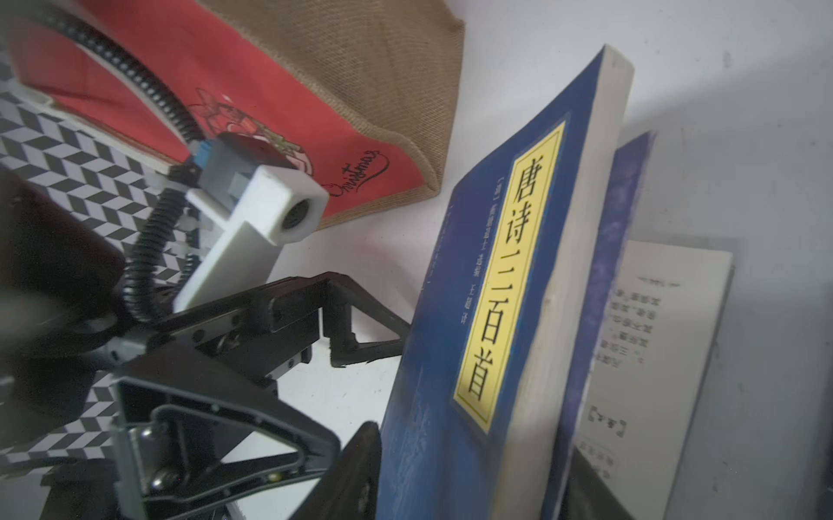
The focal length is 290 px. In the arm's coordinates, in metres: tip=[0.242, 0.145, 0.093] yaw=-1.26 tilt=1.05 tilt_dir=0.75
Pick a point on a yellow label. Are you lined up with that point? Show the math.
Yellow label: pixel (501, 293)
Going straight down, the gripper lands at: (527, 428)
Gap right in the image: about 0.030 m (as if seen from straight overhead; perspective puts the point's pixel left of the landing spot)
Gap up in the image: about 0.037 m
Image right, in the arm's axes = (cos(yaw), sin(yaw)) = (cos(-1.26), sin(-1.26)) = (0.306, -0.952)
Image up, in the arm's axes = (-sin(yaw), cos(yaw)) = (0.952, 0.306)
Move = gap right * image right + gap up * image up = 0.030 * (0.306, -0.952) + 0.037 * (0.952, 0.306) = (0.044, -0.017) m
New position = tip + move = (0.242, 0.145) + (0.044, -0.017) = (0.286, 0.128) m
Length of the move = sqrt(0.044^2 + (-0.017)^2) = 0.047 m
Lined up (within 0.02 m)? 0.047 >= 0.02, so no
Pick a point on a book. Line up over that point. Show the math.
Book: pixel (522, 331)
Going straight down, the gripper lands at: (527, 428)
Gap right in the image: about 0.038 m
Gap up in the image: about 0.024 m
Image right, in the arm's axes = (cos(yaw), sin(yaw)) = (cos(-1.26), sin(-1.26)) = (0.306, -0.952)
Image up, in the arm's axes = (-sin(yaw), cos(yaw)) = (0.952, 0.306)
Move = gap right * image right + gap up * image up = 0.038 * (0.306, -0.952) + 0.024 * (0.952, 0.306) = (0.034, -0.029) m
New position = tip + move = (0.242, 0.145) + (0.034, -0.029) = (0.276, 0.116) m
Length of the move = sqrt(0.034^2 + (-0.029)^2) = 0.045 m
Lined up already (within 0.02 m)? 0.045 >= 0.02, so no
